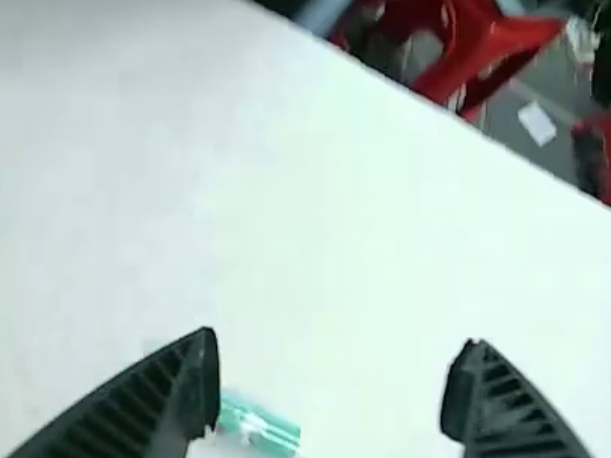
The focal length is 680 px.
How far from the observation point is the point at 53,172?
0.33 metres

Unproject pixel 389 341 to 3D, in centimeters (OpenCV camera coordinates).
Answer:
(4.8, 6.4, 39.0)

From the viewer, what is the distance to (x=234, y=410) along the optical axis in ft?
1.08

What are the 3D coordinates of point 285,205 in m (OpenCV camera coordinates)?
(-0.011, -0.013, 0.392)

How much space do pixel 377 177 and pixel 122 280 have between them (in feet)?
0.59

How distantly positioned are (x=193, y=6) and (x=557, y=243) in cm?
29.4

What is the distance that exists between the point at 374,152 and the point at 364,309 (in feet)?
0.36

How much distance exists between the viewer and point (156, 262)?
340 mm

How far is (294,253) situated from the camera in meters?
0.38

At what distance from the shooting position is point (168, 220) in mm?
352

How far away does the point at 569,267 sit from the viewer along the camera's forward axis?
1.592 ft

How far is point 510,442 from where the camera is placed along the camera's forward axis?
0.10 meters

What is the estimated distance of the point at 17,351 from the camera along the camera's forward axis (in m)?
0.29

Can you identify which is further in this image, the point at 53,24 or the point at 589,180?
the point at 589,180

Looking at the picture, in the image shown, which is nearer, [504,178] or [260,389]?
[260,389]

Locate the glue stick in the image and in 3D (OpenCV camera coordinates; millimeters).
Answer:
(258, 430), at (-23, 99, 332)

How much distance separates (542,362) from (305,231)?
17.8 centimetres
